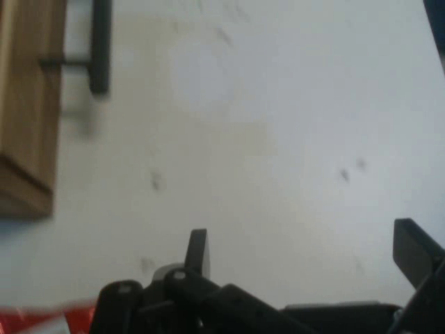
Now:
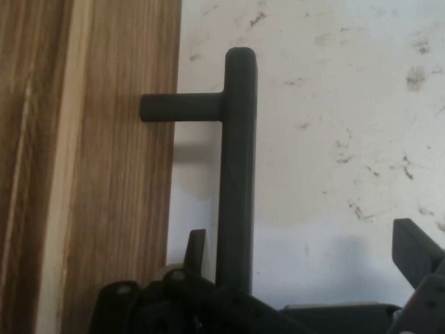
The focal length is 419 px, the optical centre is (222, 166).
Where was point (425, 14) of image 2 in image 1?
out of view
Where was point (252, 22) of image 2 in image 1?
out of view
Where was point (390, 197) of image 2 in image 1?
[194, 20]
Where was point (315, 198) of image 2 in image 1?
[155, 22]
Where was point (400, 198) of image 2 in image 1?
[199, 21]
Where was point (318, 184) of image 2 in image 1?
[157, 15]
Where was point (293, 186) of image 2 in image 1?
[143, 16]
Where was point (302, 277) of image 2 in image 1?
[147, 59]
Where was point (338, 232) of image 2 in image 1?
[167, 37]
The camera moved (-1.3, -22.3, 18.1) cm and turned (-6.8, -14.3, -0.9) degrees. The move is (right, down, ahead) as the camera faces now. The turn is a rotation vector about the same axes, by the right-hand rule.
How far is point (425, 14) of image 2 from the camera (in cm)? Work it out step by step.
In image 1: out of view, so can't triangulate
Depth ≈ 25.4 cm
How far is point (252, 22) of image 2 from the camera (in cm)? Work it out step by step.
In image 1: out of view, so can't triangulate
Depth ≈ 27.4 cm
